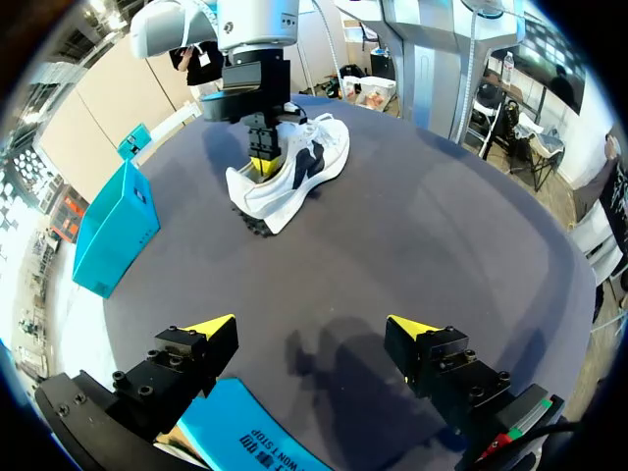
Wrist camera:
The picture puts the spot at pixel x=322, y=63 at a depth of 1954mm.
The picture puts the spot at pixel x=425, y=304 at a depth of 238mm.
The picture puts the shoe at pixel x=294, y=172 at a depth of 303mm.
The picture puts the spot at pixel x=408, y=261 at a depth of 273mm.
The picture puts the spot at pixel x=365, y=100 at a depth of 1780mm.
